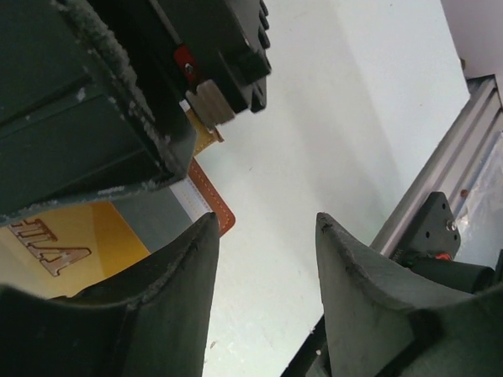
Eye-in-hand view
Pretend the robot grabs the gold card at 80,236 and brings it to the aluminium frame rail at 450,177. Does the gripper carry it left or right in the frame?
Right.
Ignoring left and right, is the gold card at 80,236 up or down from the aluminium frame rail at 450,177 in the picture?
Down.
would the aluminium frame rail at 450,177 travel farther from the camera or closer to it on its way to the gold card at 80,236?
Closer.
